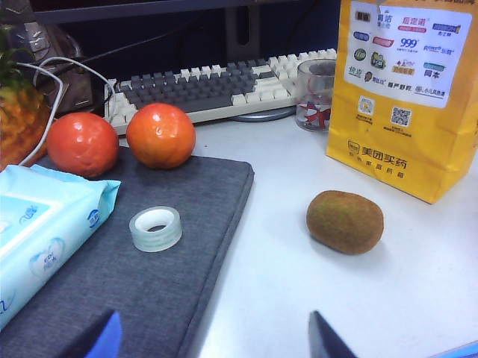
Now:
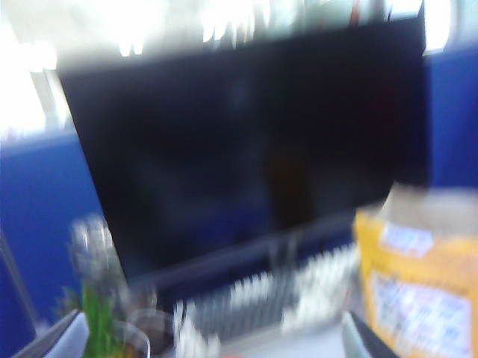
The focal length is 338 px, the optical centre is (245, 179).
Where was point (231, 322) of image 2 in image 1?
[171, 99]
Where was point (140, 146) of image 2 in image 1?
out of view
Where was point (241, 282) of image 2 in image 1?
[189, 69]
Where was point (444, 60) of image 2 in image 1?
out of view
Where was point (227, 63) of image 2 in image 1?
out of view
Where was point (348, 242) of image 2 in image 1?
[319, 45]
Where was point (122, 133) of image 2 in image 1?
out of view
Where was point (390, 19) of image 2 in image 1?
out of view
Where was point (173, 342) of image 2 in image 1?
[99, 108]
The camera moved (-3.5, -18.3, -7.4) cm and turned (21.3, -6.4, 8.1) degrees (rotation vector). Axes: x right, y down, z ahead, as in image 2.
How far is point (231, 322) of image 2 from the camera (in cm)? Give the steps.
Same point in image 1: (171, 99)
Lens distortion: small
Without the rotation = (171, 99) rotated by (-21.3, 6.4, -8.1) degrees = (209, 235)
Parallax in y = 235 - 322 = -87 px
Pixels from centre = 235 - 179 = 56 px
Depth = (focal length × move down - pixels from centre × move ahead) / parallax = (338 × (-18.3) - 56 × (-7.4)) / (-87) = (-6185.4 - (-414.4)) / (-87) = -5771 / (-87) = 66.3 cm
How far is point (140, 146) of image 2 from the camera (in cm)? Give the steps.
Same point in image 1: out of view, so can't triangulate
Estimated depth ≈ 51.5 cm
